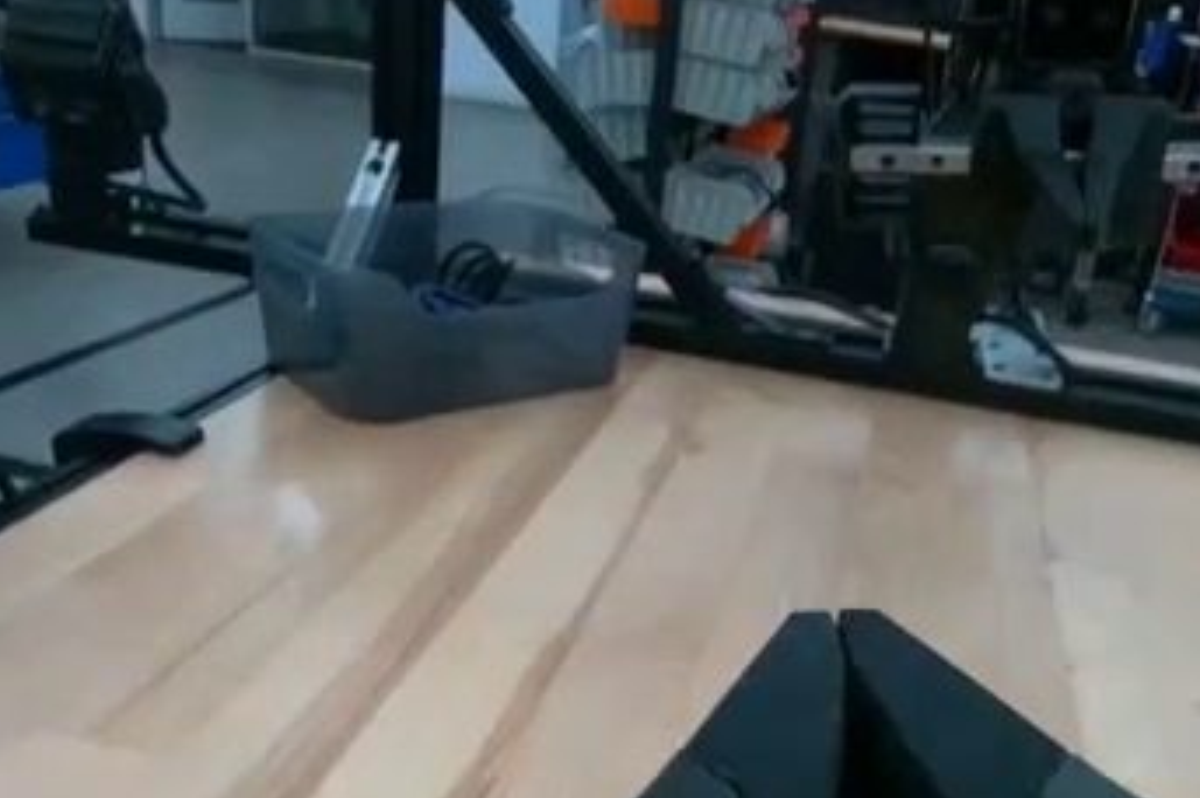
Query: is the grey plastic bin seen at (x=390, y=362) thinner than 500 millimeters across
True or false?
Result: true
Query: How far from the camera would you say the grey plastic bin seen at (x=390, y=362) is? Roughly is fine.
Result: 565 millimeters
